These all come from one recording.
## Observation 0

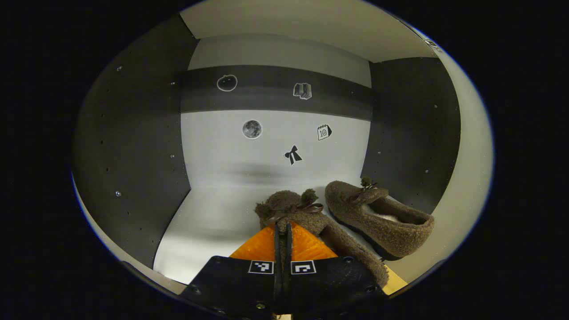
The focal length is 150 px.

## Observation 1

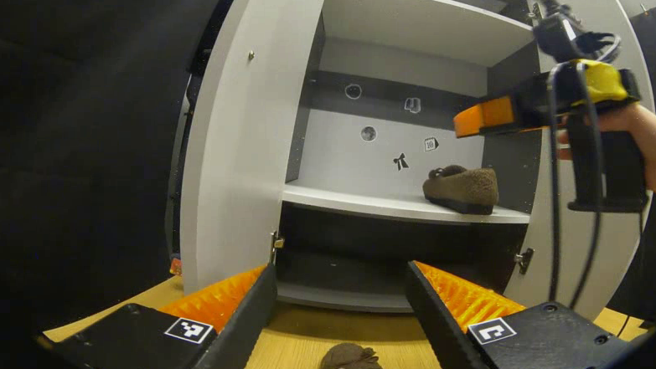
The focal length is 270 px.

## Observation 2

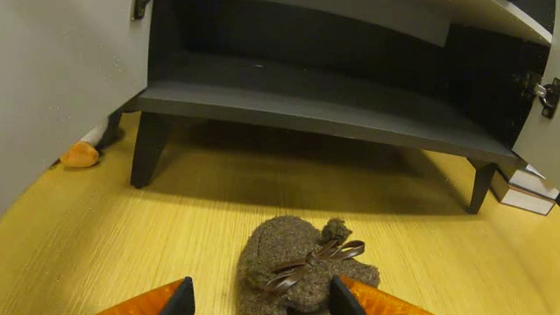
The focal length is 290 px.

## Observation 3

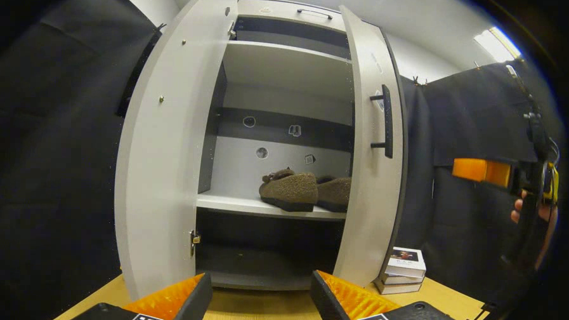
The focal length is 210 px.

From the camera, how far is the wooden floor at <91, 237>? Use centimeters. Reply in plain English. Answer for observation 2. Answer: The wooden floor at <91, 237> has a depth from the camera of 21.6 centimeters.
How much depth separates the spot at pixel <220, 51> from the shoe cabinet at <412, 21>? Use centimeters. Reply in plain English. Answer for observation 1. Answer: Compared with the spot at pixel <220, 51>, the shoe cabinet at <412, 21> is farther from the lens by 30.6 centimeters.
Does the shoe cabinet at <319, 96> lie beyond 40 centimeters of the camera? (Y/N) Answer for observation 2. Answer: N
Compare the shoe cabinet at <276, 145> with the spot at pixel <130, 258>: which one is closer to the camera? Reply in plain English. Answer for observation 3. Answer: From the camera's viewpoint, the closer of the shoe cabinet at <276, 145> and the spot at pixel <130, 258> is the spot at pixel <130, 258>.
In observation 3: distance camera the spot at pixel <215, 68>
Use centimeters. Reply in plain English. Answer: Measured from the camera, the spot at pixel <215, 68> is 38.3 centimeters away.
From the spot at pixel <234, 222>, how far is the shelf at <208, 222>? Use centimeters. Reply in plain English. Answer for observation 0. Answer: distance from the spot at pixel <234, 222> to the shelf at <208, 222> is roughly 4.7 centimeters
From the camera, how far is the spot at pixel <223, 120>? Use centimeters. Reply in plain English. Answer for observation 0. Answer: In camera coordinates, the spot at pixel <223, 120> has a depth of 25.0 centimeters.
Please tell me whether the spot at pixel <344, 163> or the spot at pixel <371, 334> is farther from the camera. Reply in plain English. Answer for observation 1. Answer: Between the spot at pixel <344, 163> and the spot at pixel <371, 334>, the more distant from the lens is the spot at pixel <344, 163>.
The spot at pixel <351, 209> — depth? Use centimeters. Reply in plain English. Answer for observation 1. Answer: The distance from the camera to the spot at pixel <351, 209> is 40.2 centimeters.
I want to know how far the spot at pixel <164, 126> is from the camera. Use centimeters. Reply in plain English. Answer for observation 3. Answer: The z-distance from the camera to the spot at pixel <164, 126> is 19.6 centimeters.
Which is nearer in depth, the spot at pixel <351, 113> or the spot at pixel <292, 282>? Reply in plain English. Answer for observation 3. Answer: Between the spot at pixel <351, 113> and the spot at pixel <292, 282>, the one that comes first in depth is the spot at pixel <292, 282>.
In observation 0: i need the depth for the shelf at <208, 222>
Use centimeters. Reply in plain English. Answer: The depth of the shelf at <208, 222> is 19.7 centimeters.
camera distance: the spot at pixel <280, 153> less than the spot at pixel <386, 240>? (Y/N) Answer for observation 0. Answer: N
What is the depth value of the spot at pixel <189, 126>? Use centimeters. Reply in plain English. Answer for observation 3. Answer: The range from the camera to the spot at pixel <189, 126> is 28.6 centimeters.
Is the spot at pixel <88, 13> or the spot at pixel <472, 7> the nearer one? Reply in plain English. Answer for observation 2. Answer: Measured from the camera, the closer of the spot at pixel <88, 13> and the spot at pixel <472, 7> is the spot at pixel <88, 13>.
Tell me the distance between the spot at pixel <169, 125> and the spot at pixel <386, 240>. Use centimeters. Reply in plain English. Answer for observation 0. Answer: The straight-line distance between the spot at pixel <169, 125> and the spot at pixel <386, 240> is 37.2 centimeters.
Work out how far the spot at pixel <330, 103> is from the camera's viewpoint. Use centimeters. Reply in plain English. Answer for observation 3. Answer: The estimated depth of the spot at pixel <330, 103> from the camera is 71.2 centimeters.
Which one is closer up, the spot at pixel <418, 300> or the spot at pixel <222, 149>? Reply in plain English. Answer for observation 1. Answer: The spot at pixel <418, 300> and the spot at pixel <222, 149> differ in depth, and the closer of them is the spot at pixel <418, 300>.
